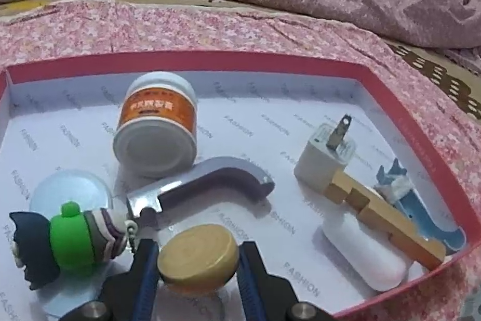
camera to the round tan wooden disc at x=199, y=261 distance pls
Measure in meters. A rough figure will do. 0.11
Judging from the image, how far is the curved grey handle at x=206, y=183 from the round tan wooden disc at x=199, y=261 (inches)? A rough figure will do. 2
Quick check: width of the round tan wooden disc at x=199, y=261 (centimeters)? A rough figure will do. 3
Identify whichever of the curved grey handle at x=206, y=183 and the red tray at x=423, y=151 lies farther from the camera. red tray
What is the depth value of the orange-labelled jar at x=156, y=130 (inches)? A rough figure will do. 6
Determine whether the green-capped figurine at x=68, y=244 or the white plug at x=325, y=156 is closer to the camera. green-capped figurine
